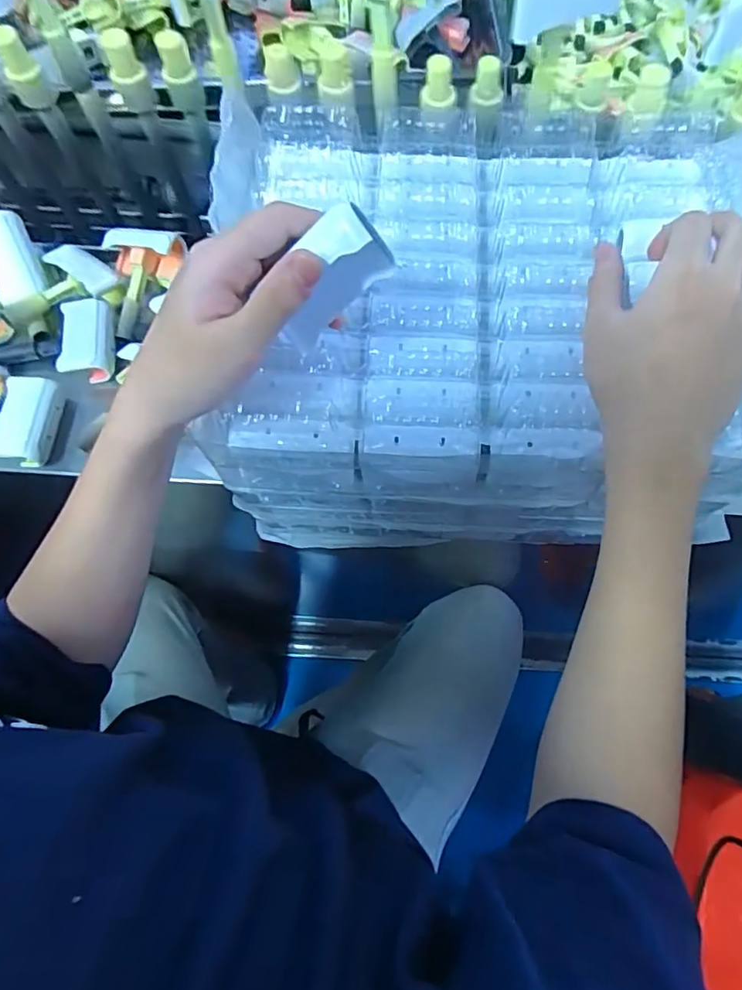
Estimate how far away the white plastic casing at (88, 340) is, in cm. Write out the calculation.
Edge pixels: (91, 298), (91, 383)
Real size ≈ 7.6 cm
Size in the image = 383 - 298 = 85 px
Focal length ≈ 550 px
Depth = focal length * real size / size in the image = 550 * 7.6 / 85 = 49.2 cm
